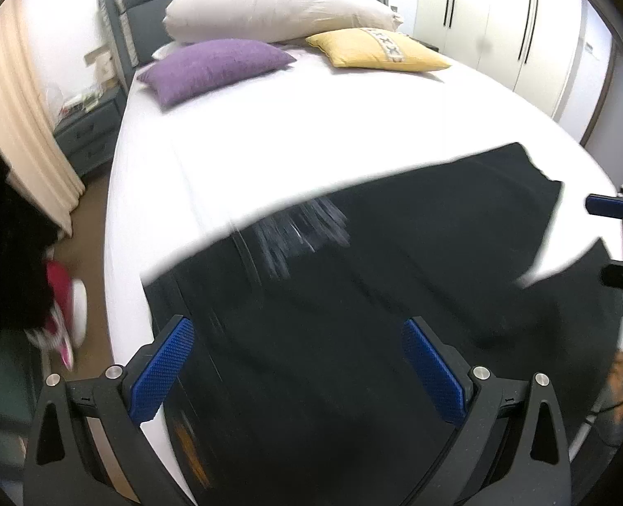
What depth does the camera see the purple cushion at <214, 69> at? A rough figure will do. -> 47 cm.
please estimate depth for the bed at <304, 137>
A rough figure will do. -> 39 cm.
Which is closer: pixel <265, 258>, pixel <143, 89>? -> Pixel <265, 258>.
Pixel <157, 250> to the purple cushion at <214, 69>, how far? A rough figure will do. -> 51 cm.
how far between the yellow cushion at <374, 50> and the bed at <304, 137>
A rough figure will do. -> 51 cm.
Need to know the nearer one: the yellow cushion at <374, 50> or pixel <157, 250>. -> Pixel <157, 250>.
